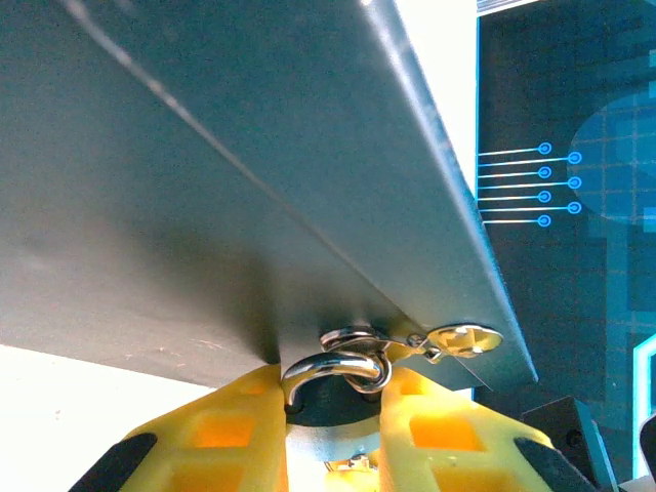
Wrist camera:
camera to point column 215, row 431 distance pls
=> 6.5 centimeters
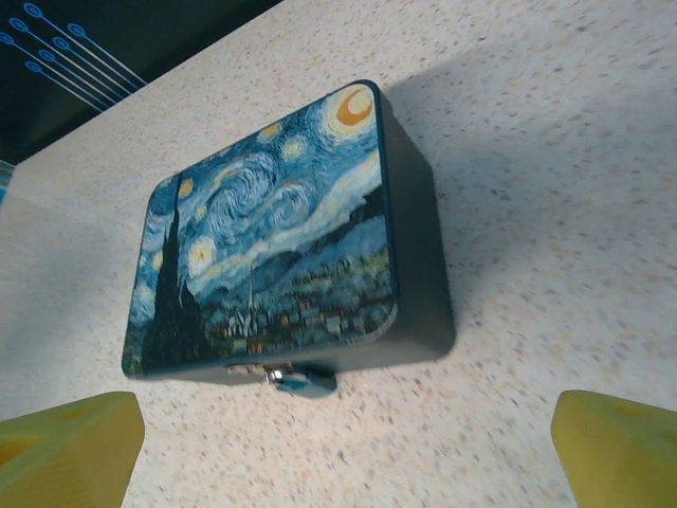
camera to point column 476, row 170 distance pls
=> 23.7 centimeters
